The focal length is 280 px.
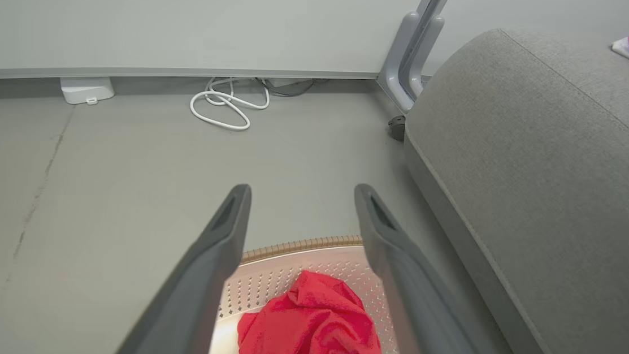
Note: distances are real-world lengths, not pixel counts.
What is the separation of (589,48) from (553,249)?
0.857 ft

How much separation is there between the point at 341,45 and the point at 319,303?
0.564 metres

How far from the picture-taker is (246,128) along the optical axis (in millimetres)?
616

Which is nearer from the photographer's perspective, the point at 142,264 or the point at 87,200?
the point at 142,264

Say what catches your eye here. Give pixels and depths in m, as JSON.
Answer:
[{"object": "garment", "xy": [311, 333], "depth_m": 0.308}]

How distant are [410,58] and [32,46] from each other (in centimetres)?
81.0

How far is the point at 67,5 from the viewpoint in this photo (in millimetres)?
430

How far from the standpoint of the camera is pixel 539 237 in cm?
31.5

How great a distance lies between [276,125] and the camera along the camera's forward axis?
643mm

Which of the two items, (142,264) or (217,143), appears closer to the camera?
(142,264)

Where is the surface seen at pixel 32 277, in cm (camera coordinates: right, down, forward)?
(-38.5, 13.7, 35.4)

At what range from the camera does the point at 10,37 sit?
1.428ft

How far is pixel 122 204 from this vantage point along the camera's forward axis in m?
0.446

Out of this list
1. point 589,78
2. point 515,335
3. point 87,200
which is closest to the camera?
point 589,78

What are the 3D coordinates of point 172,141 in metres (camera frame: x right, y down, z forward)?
(-0.287, -0.073, 0.552)

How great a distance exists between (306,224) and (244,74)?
1.241ft

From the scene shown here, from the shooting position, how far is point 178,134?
565 mm

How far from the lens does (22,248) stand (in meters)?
0.372
